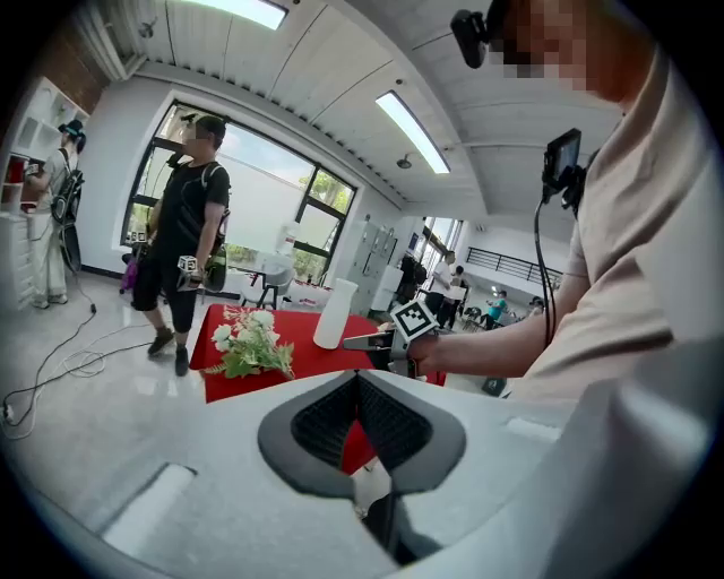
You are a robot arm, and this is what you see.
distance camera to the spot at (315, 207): 2.96 m.
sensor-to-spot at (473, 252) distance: 4.89 m.
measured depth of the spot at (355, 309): 3.37 m.
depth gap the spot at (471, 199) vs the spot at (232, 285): 0.39 m.
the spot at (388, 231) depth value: 3.39 m.
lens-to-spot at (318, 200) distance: 2.93 m.
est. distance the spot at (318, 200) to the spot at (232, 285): 2.07 m.
